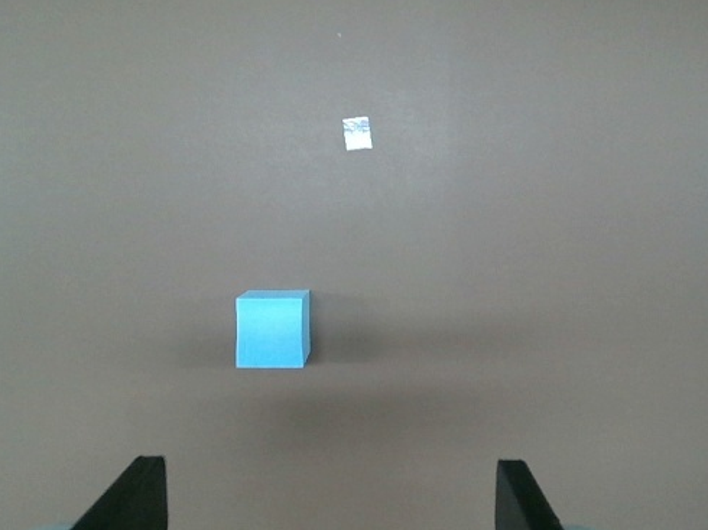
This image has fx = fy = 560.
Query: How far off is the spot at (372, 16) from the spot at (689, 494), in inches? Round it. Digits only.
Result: 22
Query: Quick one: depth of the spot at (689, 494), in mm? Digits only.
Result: 551
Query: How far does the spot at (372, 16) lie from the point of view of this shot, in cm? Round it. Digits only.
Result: 52
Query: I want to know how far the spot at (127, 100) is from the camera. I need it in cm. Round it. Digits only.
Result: 53
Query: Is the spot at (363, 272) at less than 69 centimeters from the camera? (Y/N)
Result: Y
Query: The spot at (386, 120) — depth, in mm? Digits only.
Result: 525
